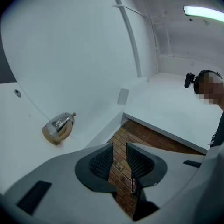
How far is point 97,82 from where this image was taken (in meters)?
0.62

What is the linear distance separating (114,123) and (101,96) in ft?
1.11

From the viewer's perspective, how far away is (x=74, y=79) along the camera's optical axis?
1.556ft

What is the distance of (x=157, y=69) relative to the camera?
1241mm

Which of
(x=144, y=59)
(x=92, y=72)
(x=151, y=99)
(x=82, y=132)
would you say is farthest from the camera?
(x=144, y=59)

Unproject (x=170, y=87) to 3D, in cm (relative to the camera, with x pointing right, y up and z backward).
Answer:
(93.3, 40.6, -80.1)

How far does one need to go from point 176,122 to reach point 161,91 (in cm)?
57.6

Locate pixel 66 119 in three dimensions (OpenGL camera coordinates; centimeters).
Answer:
(-27.8, -4.7, -36.4)

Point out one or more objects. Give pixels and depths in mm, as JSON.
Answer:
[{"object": "kettle", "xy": [59, 127], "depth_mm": 325}]

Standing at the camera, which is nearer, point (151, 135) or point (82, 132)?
point (151, 135)

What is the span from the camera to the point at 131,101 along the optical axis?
2.769 feet

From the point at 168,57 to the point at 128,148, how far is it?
1982 mm

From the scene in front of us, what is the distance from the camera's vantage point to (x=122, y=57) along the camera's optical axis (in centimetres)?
67.1

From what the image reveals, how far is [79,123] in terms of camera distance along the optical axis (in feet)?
2.11

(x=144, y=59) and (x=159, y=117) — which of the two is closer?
(x=159, y=117)

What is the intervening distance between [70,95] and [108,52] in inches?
22.19

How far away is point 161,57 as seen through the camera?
3.417 feet

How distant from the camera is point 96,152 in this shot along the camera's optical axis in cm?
7.8
